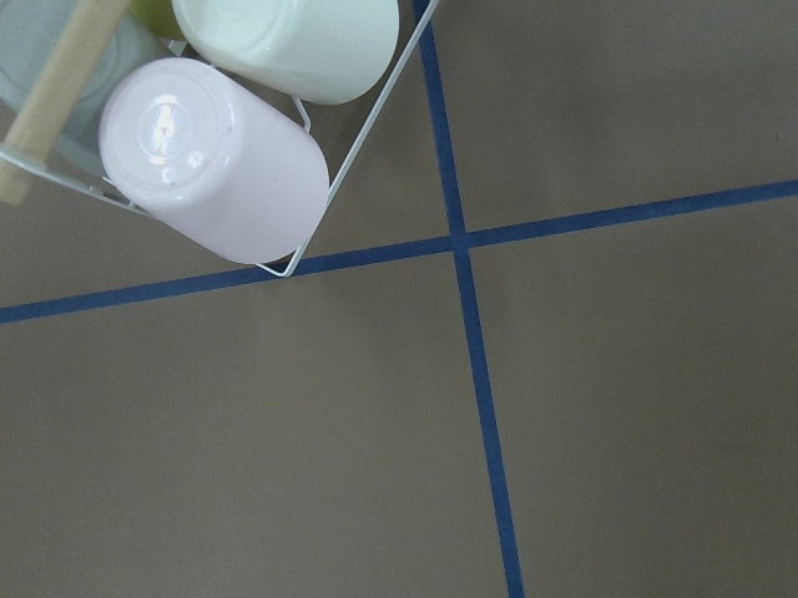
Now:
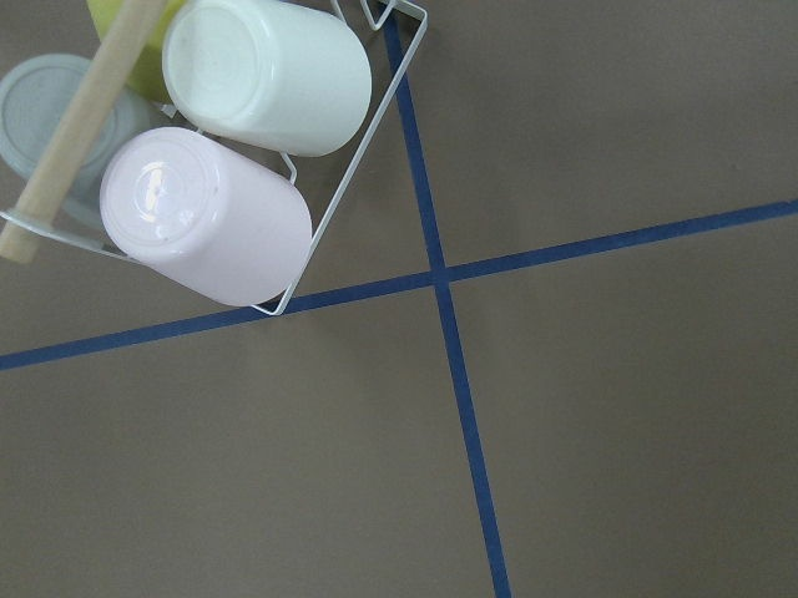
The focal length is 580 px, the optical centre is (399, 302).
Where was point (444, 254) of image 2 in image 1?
[465, 218]
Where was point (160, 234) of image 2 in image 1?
[166, 178]
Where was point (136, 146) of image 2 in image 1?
[141, 78]
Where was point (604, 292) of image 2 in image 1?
[632, 264]
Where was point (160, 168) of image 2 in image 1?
[167, 104]
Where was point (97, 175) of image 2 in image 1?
[97, 109]
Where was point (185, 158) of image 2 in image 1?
[195, 94]
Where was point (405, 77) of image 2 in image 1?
[429, 26]
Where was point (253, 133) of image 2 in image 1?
[271, 71]
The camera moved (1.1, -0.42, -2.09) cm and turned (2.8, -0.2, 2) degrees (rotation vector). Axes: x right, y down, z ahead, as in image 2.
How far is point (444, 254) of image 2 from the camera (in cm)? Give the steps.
Match in image 1: (465, 218)
Lens distortion: small
Corrected for the turn = (465, 218) rotated by (-2.8, 0.2, -2) degrees = (464, 244)
Disparity in x = 464 - 444 = 20 px
Pixels from centre = 464 - 399 = 65 px
Depth = (focal length * move right - pixels from centre * move ahead) / disparity = (580 * 1.1 - 65 * (-2.09)) / 20 = (638 - (-135.85)) / 20 = 773.85 / 20 = 38.7 cm
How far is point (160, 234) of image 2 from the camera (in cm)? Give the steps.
Match in image 1: (166, 178)
Lens distortion: small
Corrected for the turn = (166, 178) rotated by (-2.8, 0.2, -2) degrees = (167, 216)
Disparity in y = 216 - 234 = -18 px
Pixels from centre = 216 - 302 = -86 px
Depth = (focal length * move down - pixels from centre * move ahead) / disparity = (580 * (-0.42) - (-86) * (-2.09)) / (-18) = (-243.6 - 179.74) / (-18) = -423.34 / (-18) = 23.5 cm
